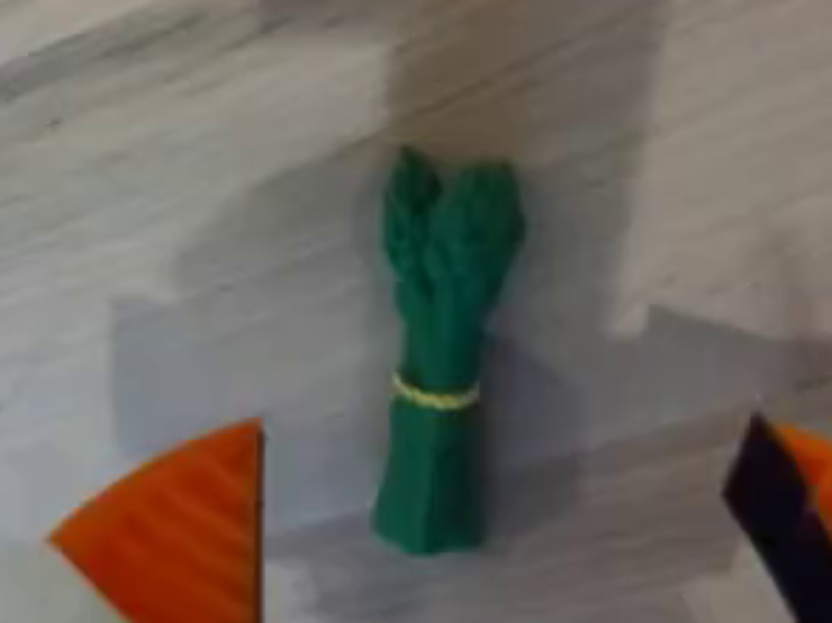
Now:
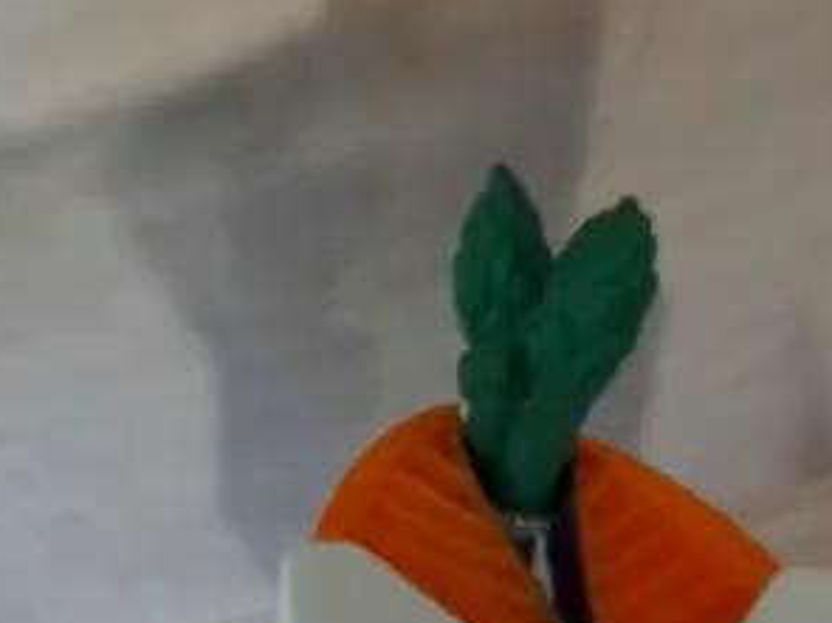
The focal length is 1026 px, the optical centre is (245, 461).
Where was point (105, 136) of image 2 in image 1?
[70, 58]
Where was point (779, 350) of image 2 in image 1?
[756, 254]
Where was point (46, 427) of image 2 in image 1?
[22, 356]
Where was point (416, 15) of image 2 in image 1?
out of view
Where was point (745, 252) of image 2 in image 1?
[713, 151]
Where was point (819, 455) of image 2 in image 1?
[807, 365]
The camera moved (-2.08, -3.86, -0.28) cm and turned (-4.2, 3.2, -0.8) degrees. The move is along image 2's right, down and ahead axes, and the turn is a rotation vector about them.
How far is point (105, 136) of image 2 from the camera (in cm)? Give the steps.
Same point in image 1: (70, 58)
Lens distortion: small
With the camera's turn undone = (70, 58) rotated by (4.2, -3.2, 0.8) degrees = (10, -40)
Shift in y = -40 − 136 = -176 px
Pixels from centre = -40 − 461 = -501 px
Depth = (focal length × move down − pixels from centre × move ahead) ÷ shift = (1026 × (-3.86) − (-501) × (-0.28)) ÷ (-176) = (-3960.36 − 140.28) ÷ (-176) = -4100.64 ÷ (-176) = 23.3 cm
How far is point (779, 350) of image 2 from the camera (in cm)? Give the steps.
Same point in image 1: (756, 254)
Lens distortion: small
With the camera's turn undone = (756, 254) rotated by (4.2, -3.2, 0.8) degrees = (698, 188)
Shift in y = 188 − 350 = -162 px
Pixels from centre = 188 − 461 = -273 px
Depth = (focal length × move down − pixels from centre × move ahead) ÷ shift = (1026 × (-3.86) − (-273) × (-0.28)) ÷ (-162) = (-3960.36 − 76.44) ÷ (-162) = -4036.8 ÷ (-162) = 24.9 cm
